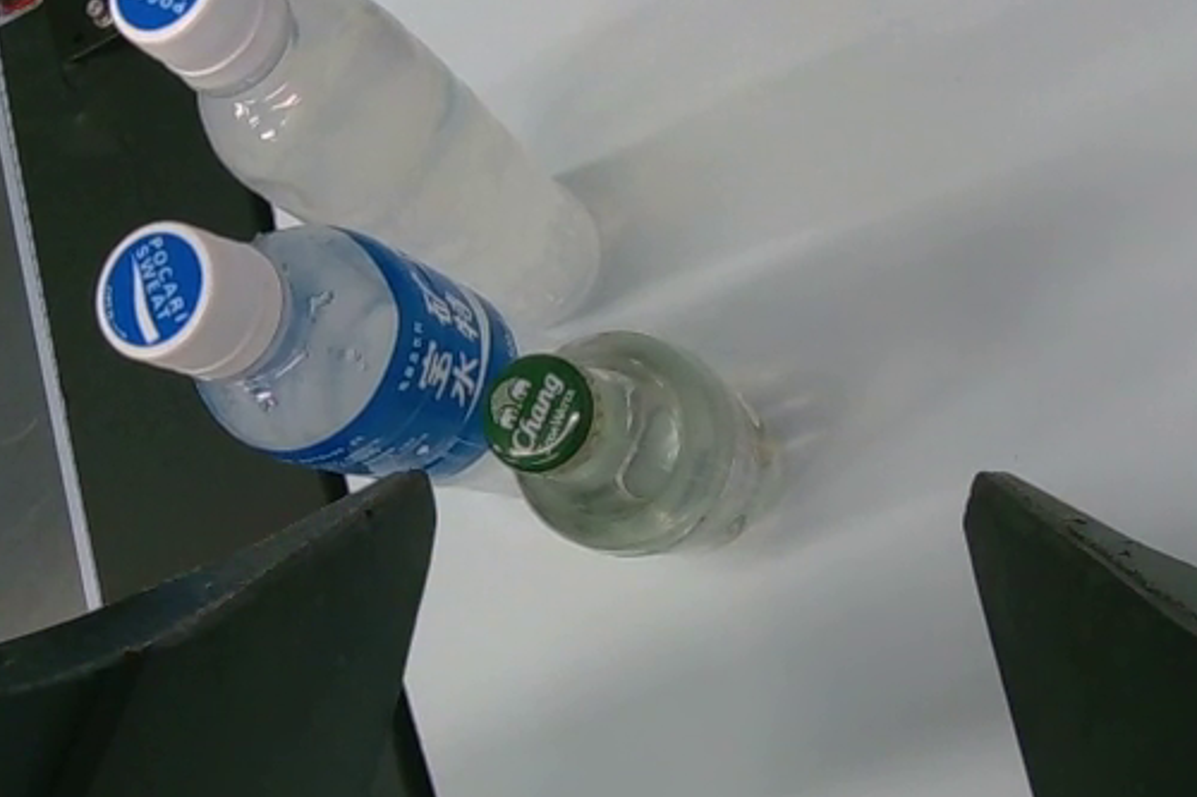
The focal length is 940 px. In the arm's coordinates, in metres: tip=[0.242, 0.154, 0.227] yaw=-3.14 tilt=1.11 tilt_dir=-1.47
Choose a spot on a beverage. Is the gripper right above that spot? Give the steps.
Beverage: pixel (633, 451)
Where the gripper would land: (810, 544)
Error right in the picture ~ -0.031 m
Error up in the picture ~ 0.017 m
Picture right, in the arm's axes = (cos(yaw), sin(yaw)) = (cos(-3.14), sin(-3.14)) = (-1.000, -0.002)
Picture up, in the arm's axes = (-sin(yaw), cos(yaw)) = (0.002, -1.000)
Move = error right * picture right + error up * picture up = -0.031 * (-1.000, -0.002) + 0.017 * (0.002, -1.000) = (0.031, -0.017) m
Target = tip + move = (0.242, 0.154) + (0.031, -0.017) = (0.273, 0.137) m
Distance to move = sqrt(0.031**2 + (-0.017)**2) = 0.035 m
Lined up (within 0.02 m)? 0.035 >= 0.02, so no
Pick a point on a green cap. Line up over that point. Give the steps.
Green cap: pixel (537, 424)
Where the gripper would land: (810, 544)
Error right in the picture ~ -0.046 m
Error up in the picture ~ 0.019 m
Picture right, in the arm's axes = (cos(yaw), sin(yaw)) = (cos(-3.14), sin(-3.14)) = (-1.000, -0.002)
Picture up, in the arm's axes = (-sin(yaw), cos(yaw)) = (0.002, -1.000)
Move = error right * picture right + error up * picture up = -0.046 * (-1.000, -0.002) + 0.019 * (0.002, -1.000) = (0.046, -0.019) m
Target = tip + move = (0.242, 0.154) + (0.046, -0.019) = (0.288, 0.135) m
Distance to move = sqrt(0.046**2 + (-0.019)**2) = 0.050 m
Already lined up (within 0.02 m)? 0.050 >= 0.02, so no
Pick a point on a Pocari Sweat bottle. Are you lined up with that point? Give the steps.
Pocari Sweat bottle: pixel (329, 108)
Where the gripper would land: (810, 544)
Error right in the picture ~ -0.106 m
Error up in the picture ~ 0.104 m
Picture right, in the arm's axes = (cos(yaw), sin(yaw)) = (cos(-3.14), sin(-3.14)) = (-1.000, -0.002)
Picture up, in the arm's axes = (-sin(yaw), cos(yaw)) = (0.002, -1.000)
Move = error right * picture right + error up * picture up = -0.106 * (-1.000, -0.002) + 0.104 * (0.002, -1.000) = (0.106, -0.104) m
Target = tip + move = (0.242, 0.154) + (0.106, -0.104) = (0.348, 0.050) m
Distance to move = sqrt(0.106**2 + (-0.104)**2) = 0.148 m
Lined up (within 0.02 m)? 0.148 >= 0.02, so no
